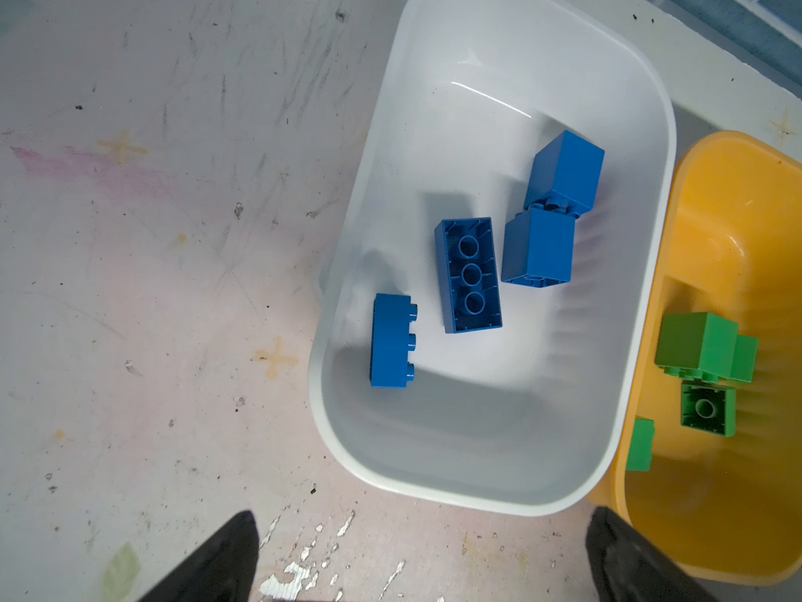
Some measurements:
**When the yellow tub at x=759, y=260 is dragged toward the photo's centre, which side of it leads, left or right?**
left

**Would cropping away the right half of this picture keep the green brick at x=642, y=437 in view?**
no

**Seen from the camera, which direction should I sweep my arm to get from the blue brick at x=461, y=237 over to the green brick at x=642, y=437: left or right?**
right

